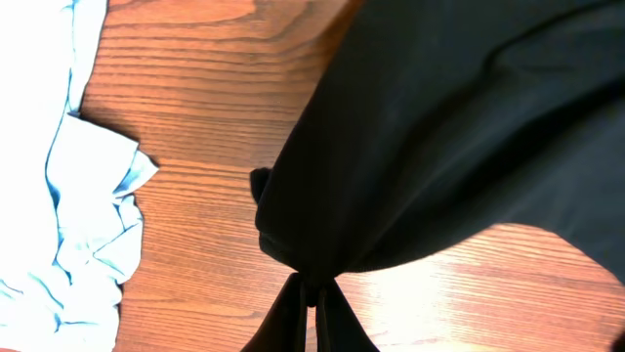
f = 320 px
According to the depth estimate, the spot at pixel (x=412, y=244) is 25.8 centimetres from the camera.
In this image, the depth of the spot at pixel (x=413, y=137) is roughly 22.8 centimetres.
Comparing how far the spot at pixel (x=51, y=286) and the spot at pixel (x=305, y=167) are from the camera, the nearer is the spot at pixel (x=305, y=167).
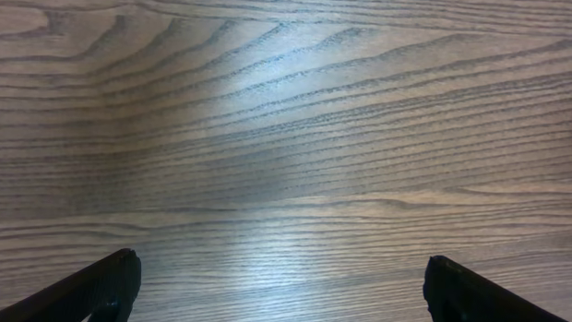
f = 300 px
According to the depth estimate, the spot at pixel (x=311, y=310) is 24.9 centimetres from the camera.
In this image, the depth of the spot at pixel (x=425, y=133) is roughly 23.1 centimetres.
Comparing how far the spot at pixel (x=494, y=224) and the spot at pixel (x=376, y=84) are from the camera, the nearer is the spot at pixel (x=376, y=84).
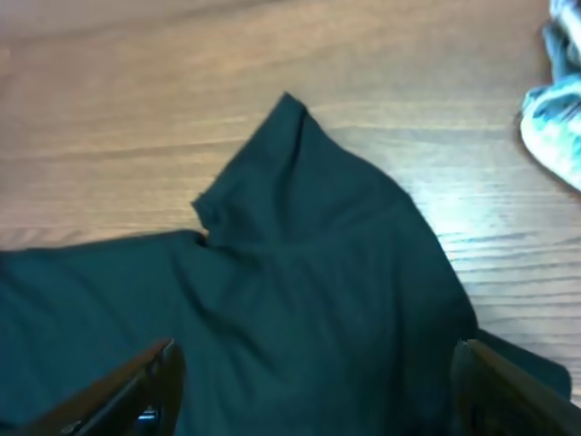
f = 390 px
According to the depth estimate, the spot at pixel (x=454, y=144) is 34.0 centimetres from the camera.
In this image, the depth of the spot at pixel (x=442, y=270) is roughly 32.2 centimetres.
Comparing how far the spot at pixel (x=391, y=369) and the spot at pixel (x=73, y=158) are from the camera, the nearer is the spot at pixel (x=391, y=369).
